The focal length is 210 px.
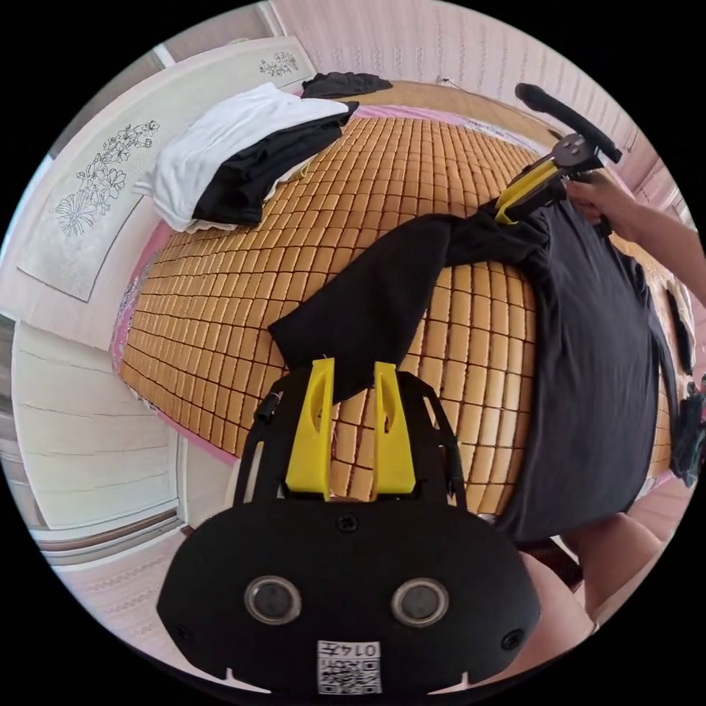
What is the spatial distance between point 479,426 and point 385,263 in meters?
0.243

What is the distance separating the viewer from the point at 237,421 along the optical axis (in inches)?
10.19

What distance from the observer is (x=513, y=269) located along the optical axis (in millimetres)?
255

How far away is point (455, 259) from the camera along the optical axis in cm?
25.8

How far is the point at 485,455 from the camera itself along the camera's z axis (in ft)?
0.721

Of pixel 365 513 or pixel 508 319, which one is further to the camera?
pixel 508 319

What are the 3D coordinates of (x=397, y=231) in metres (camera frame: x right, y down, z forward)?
(0.060, -0.187, 0.266)

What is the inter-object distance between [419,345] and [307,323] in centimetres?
14.4

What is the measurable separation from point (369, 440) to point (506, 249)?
34.8cm

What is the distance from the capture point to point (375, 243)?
267 mm

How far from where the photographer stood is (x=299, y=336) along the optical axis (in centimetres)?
25.3

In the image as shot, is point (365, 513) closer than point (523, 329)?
Yes

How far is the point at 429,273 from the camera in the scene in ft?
0.819

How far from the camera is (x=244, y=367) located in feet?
0.893

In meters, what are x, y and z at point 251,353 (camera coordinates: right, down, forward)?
(-0.149, -0.009, 0.275)

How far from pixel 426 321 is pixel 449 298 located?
48mm

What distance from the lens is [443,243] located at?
0.254m

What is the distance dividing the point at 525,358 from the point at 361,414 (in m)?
0.238

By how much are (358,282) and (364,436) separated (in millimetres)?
193

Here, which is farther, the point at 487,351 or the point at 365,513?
the point at 487,351

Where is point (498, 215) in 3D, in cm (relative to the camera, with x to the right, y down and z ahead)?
(24.0, -24.2, 24.9)
